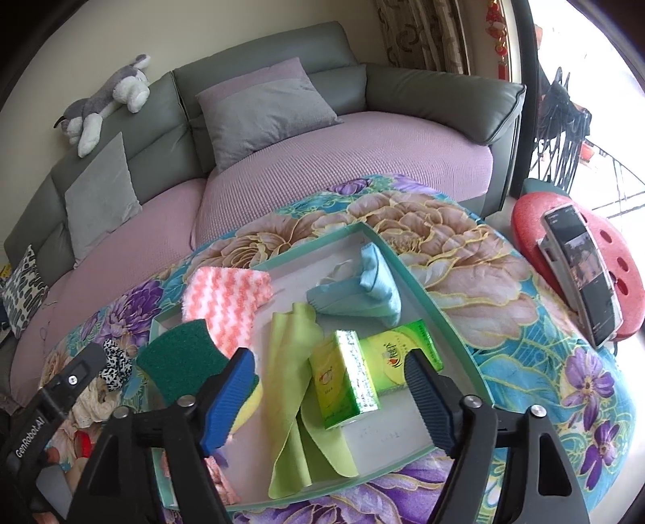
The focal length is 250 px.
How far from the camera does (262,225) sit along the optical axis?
383mm

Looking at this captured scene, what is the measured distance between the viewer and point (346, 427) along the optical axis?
0.173 meters

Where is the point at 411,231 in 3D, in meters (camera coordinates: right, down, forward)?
(0.102, -0.064, 0.284)

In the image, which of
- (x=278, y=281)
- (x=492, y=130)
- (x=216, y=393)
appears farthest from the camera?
(x=492, y=130)

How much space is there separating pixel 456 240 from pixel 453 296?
0.083m

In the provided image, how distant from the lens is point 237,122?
59.7cm

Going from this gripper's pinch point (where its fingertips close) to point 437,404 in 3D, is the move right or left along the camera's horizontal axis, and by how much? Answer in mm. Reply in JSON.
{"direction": "right", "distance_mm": 38}

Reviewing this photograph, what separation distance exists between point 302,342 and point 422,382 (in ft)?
0.442

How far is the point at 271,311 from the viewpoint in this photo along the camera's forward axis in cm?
26.1

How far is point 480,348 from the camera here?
174 mm

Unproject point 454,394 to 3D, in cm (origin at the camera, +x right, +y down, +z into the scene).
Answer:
(4.6, 4.0, 7.5)

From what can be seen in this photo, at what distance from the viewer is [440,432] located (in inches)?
2.72

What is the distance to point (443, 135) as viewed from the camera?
20.30 inches

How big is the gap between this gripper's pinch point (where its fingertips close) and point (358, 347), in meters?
0.048

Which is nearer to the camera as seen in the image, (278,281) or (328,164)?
(278,281)

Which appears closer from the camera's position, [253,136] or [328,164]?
[328,164]

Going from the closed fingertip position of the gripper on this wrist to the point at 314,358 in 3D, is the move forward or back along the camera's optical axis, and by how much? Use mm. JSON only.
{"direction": "forward", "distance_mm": 61}

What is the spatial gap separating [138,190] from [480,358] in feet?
3.525

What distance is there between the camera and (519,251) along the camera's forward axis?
0.846 ft

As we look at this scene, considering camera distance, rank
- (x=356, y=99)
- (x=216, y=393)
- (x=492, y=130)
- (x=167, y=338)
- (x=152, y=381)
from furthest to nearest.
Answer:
(x=356, y=99), (x=492, y=130), (x=167, y=338), (x=152, y=381), (x=216, y=393)

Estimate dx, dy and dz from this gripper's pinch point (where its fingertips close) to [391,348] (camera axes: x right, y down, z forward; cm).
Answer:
(4.8, 1.2, 5.2)

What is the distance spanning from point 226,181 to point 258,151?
15.8 cm

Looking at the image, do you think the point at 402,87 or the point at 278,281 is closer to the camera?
the point at 278,281

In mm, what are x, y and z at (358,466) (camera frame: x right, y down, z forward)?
(24, 138, 150)

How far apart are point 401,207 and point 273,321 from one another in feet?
0.746

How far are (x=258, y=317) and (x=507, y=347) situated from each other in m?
0.247

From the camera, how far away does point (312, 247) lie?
27.6 centimetres
